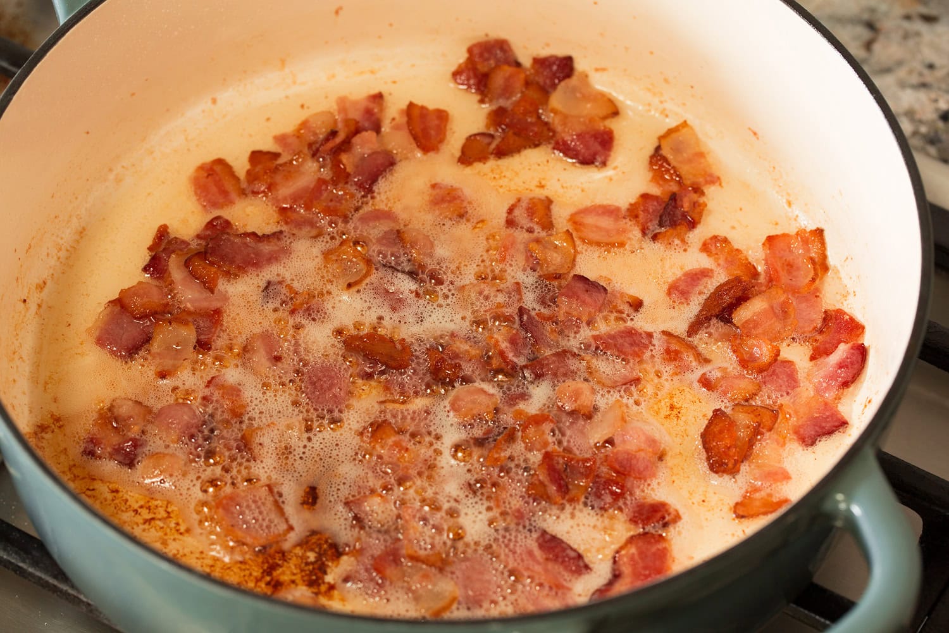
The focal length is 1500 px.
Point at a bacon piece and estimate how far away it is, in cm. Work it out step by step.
Location: (637, 564)
Endpoints: (590, 599), (667, 540)
Span in the image = sqrt((667 - 590)**2 + (599 - 540)**2) = 97 px
Real span ~ 2.7 cm
Distance from the camera = focal length * real span / span in the image = 1500 * 2.7 / 97 = 41.8 cm
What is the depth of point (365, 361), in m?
0.462
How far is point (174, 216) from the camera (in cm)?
50.4
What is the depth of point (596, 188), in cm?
51.5
